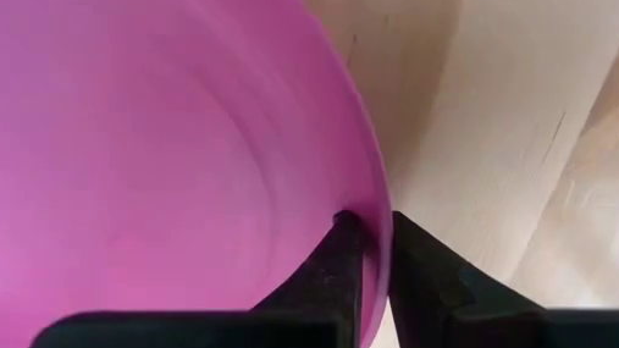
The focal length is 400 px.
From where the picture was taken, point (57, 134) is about 4.4 inches away.
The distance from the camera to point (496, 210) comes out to 4.5 inches.
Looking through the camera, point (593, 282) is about 5.2 inches away.
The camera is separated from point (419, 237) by 3.4 inches.
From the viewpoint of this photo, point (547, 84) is 3.7 inches away.
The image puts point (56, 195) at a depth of 4.8 inches.
